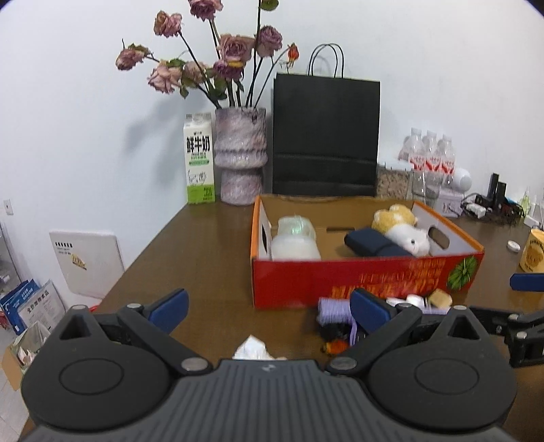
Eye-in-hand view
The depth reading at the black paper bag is 56.2 centimetres.
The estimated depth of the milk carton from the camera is 60.9 centimetres.
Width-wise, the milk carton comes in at 7.3 centimetres.
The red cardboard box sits 26.7 centimetres from the camera.
